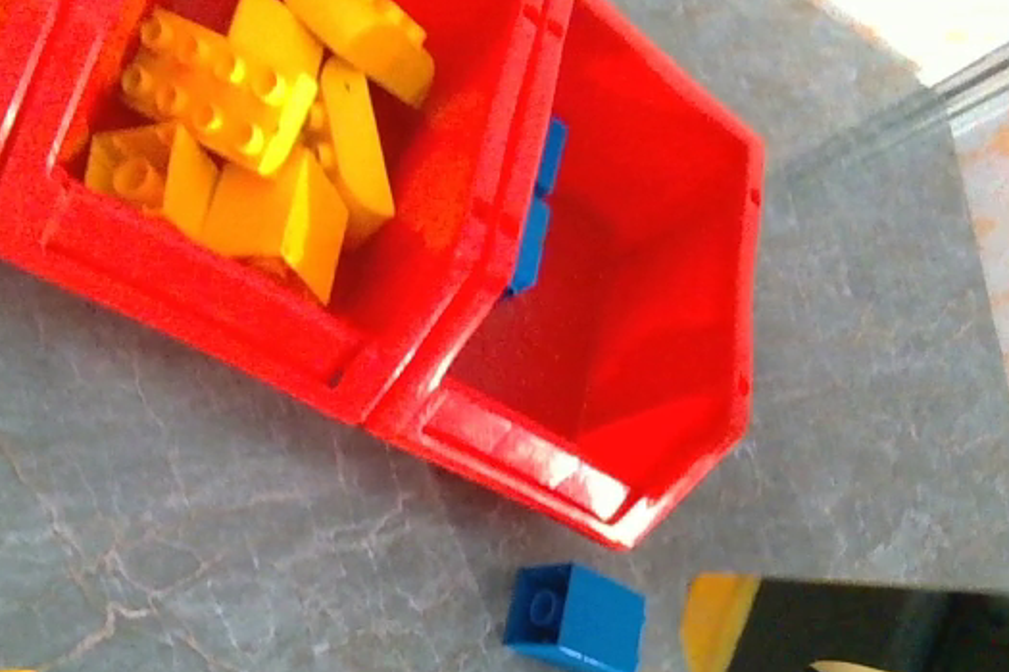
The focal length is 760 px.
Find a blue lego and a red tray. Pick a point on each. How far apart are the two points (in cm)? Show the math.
Blue lego: pixel (575, 621), depth ≈ 26.7 cm
Red tray: pixel (589, 396), depth ≈ 33.5 cm
Gap across the image ≈ 8.5 cm
Depth gap = 33.5 - 26.7 = 6.8 cm
Distance = √(gap across the image² + depth gap²) = √(8.5² + 6.8²) = 10.9 cm
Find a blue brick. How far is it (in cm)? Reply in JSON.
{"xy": [533, 275], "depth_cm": 29.1}
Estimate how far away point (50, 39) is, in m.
0.172
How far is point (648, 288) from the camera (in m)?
0.333
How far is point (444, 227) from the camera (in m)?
0.229
